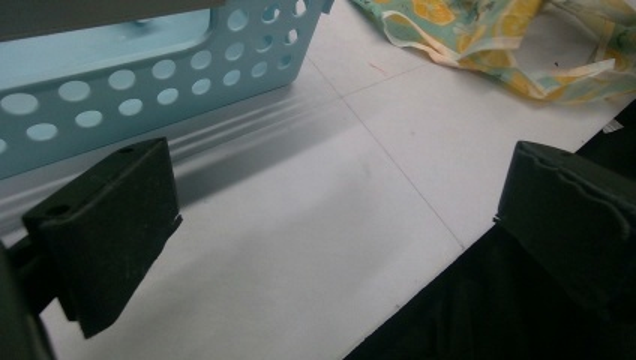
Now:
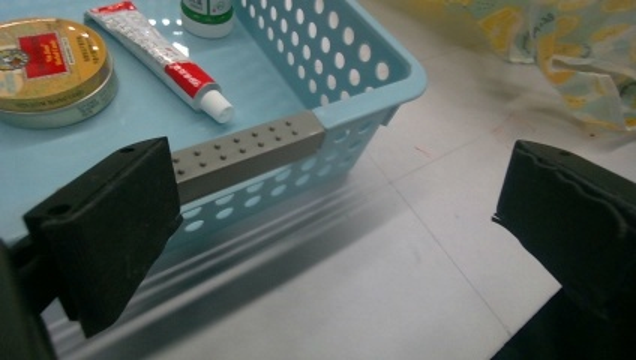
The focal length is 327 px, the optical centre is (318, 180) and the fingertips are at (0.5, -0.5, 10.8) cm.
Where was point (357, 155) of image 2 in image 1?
[299, 57]
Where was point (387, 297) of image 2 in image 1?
[332, 211]
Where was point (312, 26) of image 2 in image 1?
out of view
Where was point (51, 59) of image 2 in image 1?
out of view
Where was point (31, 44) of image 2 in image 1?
out of view
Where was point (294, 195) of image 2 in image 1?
[227, 104]
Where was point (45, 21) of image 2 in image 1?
out of view
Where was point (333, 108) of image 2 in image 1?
out of view
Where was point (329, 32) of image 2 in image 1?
out of view
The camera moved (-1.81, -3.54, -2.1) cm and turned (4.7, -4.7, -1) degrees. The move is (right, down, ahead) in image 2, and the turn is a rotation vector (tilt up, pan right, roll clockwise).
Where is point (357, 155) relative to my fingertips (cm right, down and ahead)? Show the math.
Match in image 1: (299, 57)
Lens distortion: small
Corrected for the turn = (299, 57) rotated by (-4.7, 4.7, 1) degrees = (328, 87)
Parallax in y = 87 - 155 = -68 px
Pixels from centre = 87 - 180 = -93 px
Depth = (focal length × move down - pixels from centre × move ahead) / parallax = (327 × (-3.54) - (-93) × (-2.1)) / (-68) = (-1157.58 - 195.3) / (-68) = -1352.88 / (-68) = 19.9 cm
Right of the camera = (x - centre x) × depth / focal length = (357 - 318) × 19.9 / 327 = 2.4 cm
Down from the camera = (y - centre y) × depth / focal length = (155 - 180) × 19.9 / 327 = -1.5 cm
Offset = (right, down, depth) - fingertips = (2.4, -1.5, 19.9) - (0.5, -0.5, 10.8) = (1.9, -1.0, 9.1) cm
Is that point where the fingertips would close? no
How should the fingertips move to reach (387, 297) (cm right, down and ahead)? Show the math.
Match in image 1: (332, 211)
Lens distortion: small
Corrected for the turn = (332, 211) rotated by (-4.7, 4.7, 1) degrees = (359, 239)
Parallax in y = 239 - 297 = -58 px
Pixels from centre = 239 - 180 = 59 px
Depth = (focal length × move down - pixels from centre × move ahead) / parallax = (327 × (-3.54) - 59 × (-2.1)) / (-58) = (-1157.58 - (-123.9)) / (-58) = -1033.68 / (-58) = 17.8 cm
Right of the camera = (x - centre x) × depth / focal length = (387 - 318) × 17.8 / 327 = 3.8 cm
Down from the camera = (y - centre y) × depth / focal length = (297 - 180) × 17.8 / 327 = 6.4 cm
Offset = (right, down, depth) - fingertips = (3.8, 6.4, 17.8) - (0.5, -0.5, 10.8) = (3.3, 6.9, 7.0) cm
Is that point where the fingertips would close? no
